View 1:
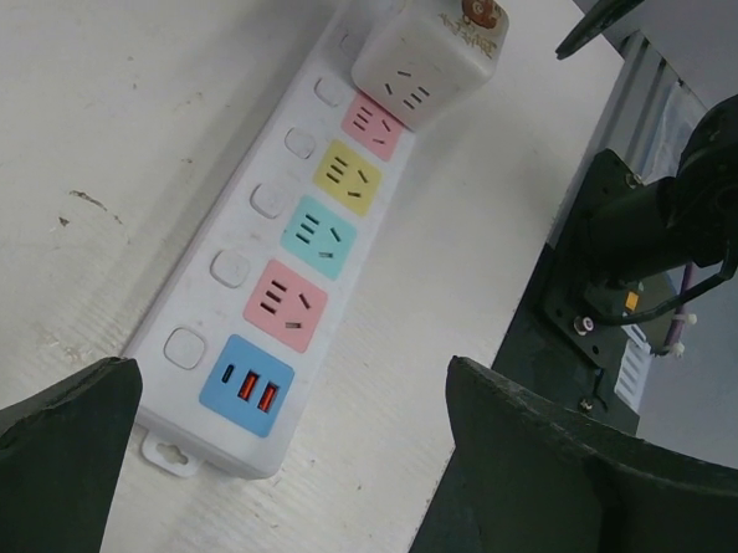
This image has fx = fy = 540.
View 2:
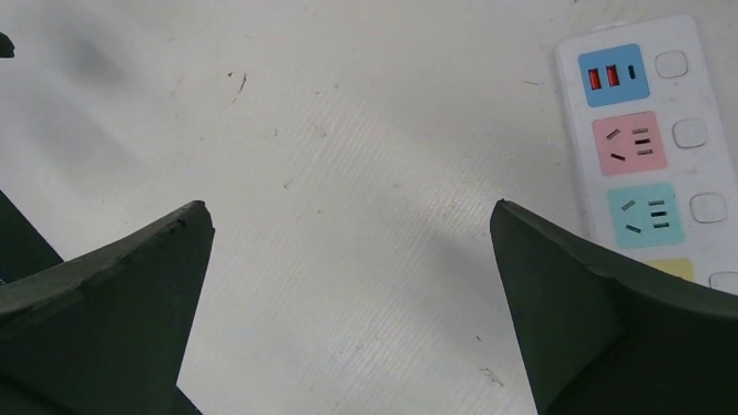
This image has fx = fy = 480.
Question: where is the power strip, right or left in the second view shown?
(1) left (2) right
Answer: 2

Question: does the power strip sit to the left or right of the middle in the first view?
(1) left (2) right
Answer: 1

